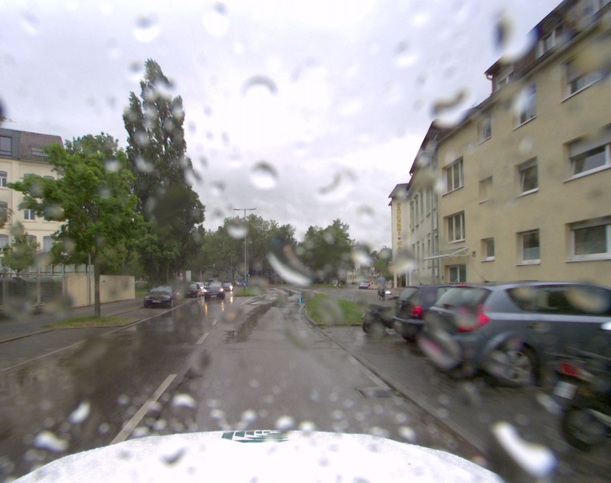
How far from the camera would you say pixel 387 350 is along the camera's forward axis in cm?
861

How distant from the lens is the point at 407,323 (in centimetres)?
879

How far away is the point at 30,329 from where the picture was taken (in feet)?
38.3

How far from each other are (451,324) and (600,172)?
10.3 m

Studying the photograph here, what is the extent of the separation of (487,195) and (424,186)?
1036 cm

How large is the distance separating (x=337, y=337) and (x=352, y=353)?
2126 millimetres

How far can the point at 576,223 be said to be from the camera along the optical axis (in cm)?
1463

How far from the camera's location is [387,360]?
24.7 feet

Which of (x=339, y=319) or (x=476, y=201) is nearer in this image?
(x=339, y=319)

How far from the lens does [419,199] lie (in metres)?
34.0

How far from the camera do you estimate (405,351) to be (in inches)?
341

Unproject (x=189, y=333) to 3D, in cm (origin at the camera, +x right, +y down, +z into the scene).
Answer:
(-340, 263, 1113)

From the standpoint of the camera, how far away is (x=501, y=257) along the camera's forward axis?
18.2m

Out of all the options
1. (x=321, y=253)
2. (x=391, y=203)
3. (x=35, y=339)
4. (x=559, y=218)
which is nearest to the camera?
(x=35, y=339)

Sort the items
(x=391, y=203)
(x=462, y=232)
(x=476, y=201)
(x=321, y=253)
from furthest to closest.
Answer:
(x=321, y=253)
(x=391, y=203)
(x=462, y=232)
(x=476, y=201)

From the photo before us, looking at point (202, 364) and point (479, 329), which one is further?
point (202, 364)

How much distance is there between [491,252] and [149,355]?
16.4 metres

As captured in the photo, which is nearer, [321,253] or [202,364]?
[202,364]

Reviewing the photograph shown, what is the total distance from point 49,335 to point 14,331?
151 cm

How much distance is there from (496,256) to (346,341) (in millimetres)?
11450

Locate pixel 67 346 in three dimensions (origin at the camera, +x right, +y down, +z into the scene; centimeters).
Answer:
(-601, 259, 917)

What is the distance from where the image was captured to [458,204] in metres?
21.9

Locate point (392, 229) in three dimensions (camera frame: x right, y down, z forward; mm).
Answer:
(12374, -1530, 62652)
